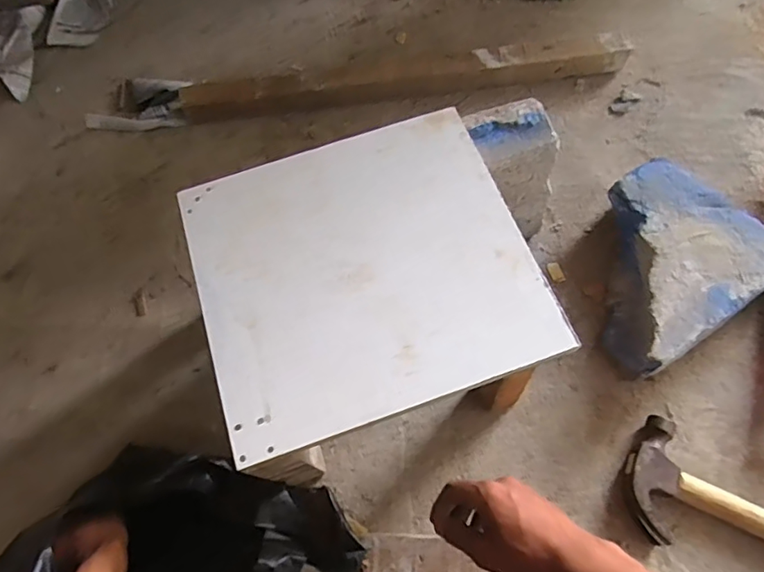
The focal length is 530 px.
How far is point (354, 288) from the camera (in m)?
0.470
